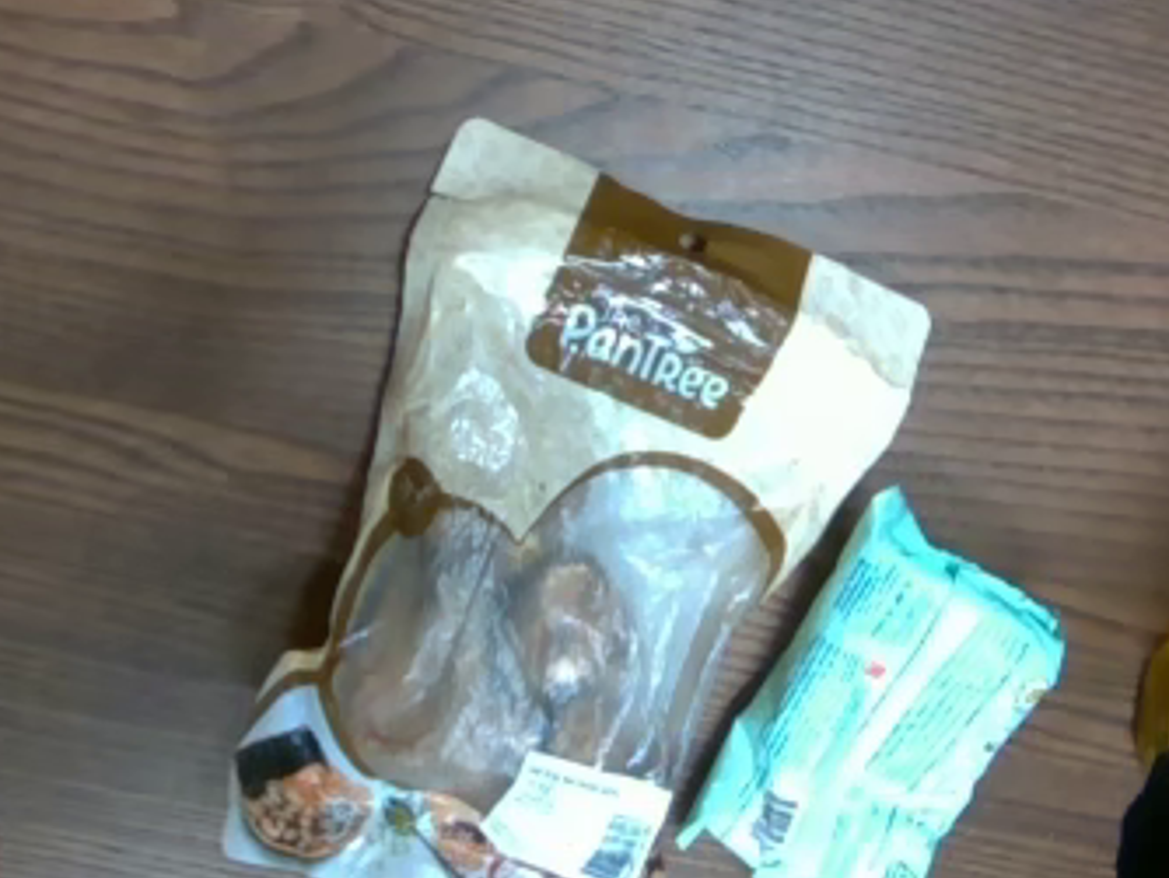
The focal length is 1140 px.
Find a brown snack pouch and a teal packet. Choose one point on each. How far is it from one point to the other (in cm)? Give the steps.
Brown snack pouch: at (652, 369), depth ≈ 33.7 cm
Teal packet: at (915, 673), depth ≈ 33.8 cm
Gap in the image plane ≈ 12.0 cm
Depth gap = 33.8 − 33.7 = 0.1 cm
Straight-line distance = √(gap in the image plane² + depth gap²) = √(12.0² + 0.1²) = 12.0 cm
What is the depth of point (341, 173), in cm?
34.0
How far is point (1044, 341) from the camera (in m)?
0.362
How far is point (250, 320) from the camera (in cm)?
34.2
